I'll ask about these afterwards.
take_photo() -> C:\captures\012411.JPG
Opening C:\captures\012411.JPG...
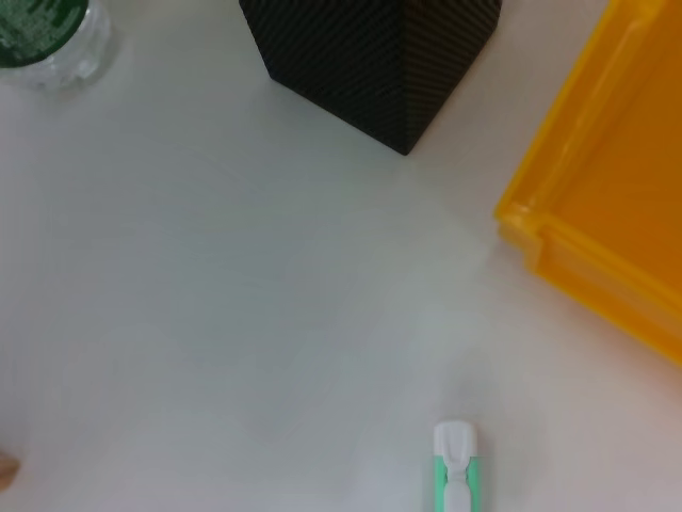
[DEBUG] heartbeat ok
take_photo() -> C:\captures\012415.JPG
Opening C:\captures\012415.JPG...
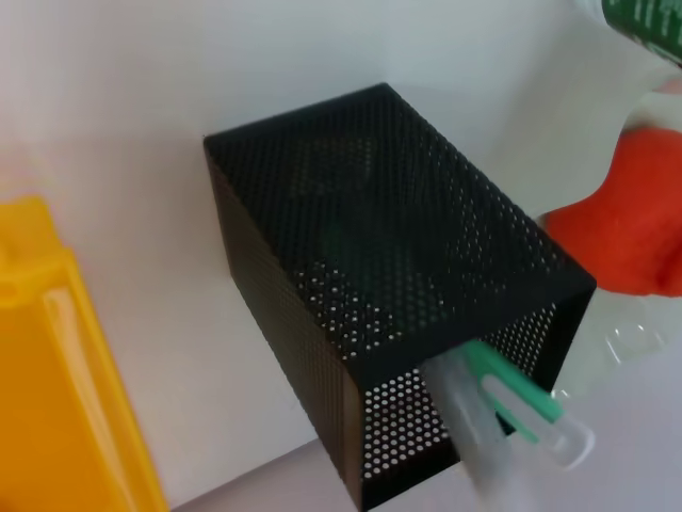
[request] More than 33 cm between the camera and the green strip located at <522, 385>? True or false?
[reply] false
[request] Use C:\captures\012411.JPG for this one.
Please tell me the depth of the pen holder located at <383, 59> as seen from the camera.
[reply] 20.2 cm
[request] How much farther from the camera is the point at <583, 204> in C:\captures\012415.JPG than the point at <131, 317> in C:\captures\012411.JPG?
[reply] 5.2 cm
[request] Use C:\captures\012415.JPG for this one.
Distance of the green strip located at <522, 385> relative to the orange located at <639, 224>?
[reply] 13.5 cm
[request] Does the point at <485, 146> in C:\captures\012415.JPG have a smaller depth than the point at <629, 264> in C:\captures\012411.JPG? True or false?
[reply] false
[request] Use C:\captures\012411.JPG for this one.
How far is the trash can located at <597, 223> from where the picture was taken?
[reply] 24.7 cm
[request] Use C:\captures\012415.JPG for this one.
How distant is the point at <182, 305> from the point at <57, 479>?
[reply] 9.9 cm
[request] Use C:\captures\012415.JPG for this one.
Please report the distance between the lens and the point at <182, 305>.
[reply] 25.9 cm
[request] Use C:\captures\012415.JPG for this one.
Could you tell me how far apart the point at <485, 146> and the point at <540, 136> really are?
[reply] 3.2 cm
